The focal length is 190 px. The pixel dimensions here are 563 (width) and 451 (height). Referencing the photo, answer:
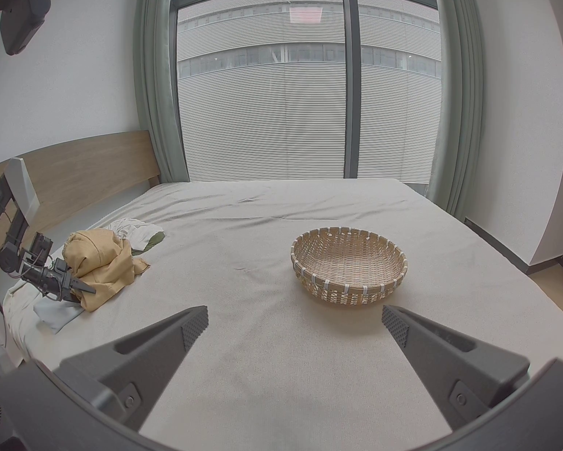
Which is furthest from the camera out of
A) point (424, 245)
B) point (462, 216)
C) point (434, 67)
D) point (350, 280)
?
point (462, 216)

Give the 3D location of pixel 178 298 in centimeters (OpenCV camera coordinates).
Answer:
(-26.1, 18.4, 43.5)

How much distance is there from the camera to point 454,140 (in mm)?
989

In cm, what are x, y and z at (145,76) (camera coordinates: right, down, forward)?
(-109.2, -112.8, 103.8)

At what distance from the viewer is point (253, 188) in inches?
47.78

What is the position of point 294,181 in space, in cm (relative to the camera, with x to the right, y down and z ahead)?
(9.3, -30.9, 131.3)

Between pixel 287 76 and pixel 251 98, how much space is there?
32.7 centimetres

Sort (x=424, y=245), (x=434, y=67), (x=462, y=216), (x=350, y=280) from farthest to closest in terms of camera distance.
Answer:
(x=462, y=216) → (x=434, y=67) → (x=424, y=245) → (x=350, y=280)

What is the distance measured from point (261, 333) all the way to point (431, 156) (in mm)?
1669

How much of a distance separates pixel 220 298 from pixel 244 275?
9.1 centimetres

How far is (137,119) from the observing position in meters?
1.220

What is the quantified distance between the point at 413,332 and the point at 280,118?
4.983 ft

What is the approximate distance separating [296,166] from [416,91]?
1.118 m

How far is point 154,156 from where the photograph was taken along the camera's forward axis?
1386 millimetres

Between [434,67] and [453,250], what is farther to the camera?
[434,67]

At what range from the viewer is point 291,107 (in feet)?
4.177

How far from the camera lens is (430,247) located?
0.520 metres

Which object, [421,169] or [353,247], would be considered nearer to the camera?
[353,247]

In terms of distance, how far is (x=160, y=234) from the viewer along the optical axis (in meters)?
0.702

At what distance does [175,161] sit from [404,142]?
182.2 centimetres

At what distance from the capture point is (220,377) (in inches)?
10.56

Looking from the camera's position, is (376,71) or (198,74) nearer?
(376,71)

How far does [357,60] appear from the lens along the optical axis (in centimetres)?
95.7
